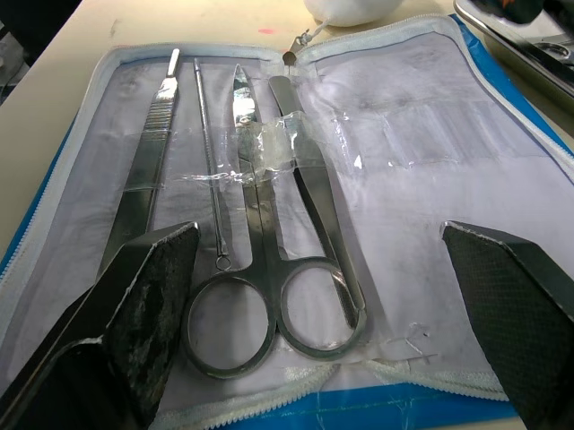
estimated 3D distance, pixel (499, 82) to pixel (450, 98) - 1.2in
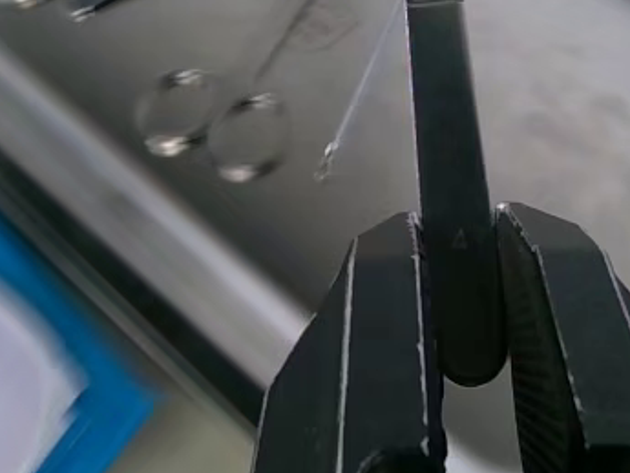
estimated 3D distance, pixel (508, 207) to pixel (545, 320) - 1.0in
